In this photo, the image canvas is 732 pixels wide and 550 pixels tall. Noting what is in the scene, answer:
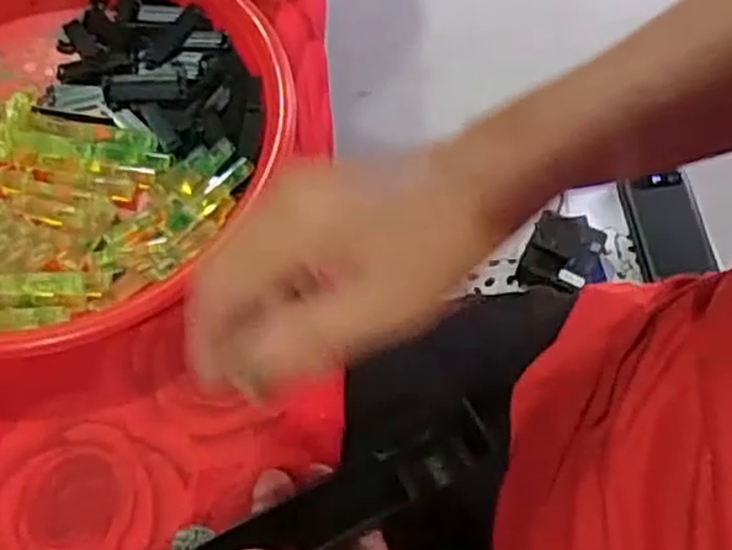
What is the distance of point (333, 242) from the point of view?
0.937 ft

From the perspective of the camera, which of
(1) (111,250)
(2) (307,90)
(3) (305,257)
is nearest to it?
(3) (305,257)

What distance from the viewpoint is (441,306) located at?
0.293 m

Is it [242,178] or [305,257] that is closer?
[305,257]

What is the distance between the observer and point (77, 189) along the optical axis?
43.7cm

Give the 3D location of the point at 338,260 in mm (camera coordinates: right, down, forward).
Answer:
(-9, -5, 286)

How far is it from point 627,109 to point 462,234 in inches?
3.77

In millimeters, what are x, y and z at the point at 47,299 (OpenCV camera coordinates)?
(-153, 11, 405)

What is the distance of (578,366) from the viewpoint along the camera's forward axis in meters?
0.399

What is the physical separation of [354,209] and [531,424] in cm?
16.3

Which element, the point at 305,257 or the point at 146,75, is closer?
the point at 305,257

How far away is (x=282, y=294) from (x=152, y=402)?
134 mm

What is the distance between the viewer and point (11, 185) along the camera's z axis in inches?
17.24

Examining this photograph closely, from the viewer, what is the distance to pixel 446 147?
0.314 metres

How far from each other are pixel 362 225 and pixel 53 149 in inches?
9.07

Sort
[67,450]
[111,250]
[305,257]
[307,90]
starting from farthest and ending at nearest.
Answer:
[307,90], [111,250], [67,450], [305,257]

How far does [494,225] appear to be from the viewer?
0.987 feet

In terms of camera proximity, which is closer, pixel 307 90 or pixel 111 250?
pixel 111 250

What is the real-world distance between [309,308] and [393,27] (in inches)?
37.75

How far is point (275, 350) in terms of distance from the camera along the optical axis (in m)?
0.288

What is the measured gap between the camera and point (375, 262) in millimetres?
287

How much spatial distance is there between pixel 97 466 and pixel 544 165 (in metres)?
0.236

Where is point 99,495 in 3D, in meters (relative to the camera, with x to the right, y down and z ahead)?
(-0.118, 0.097, 0.375)
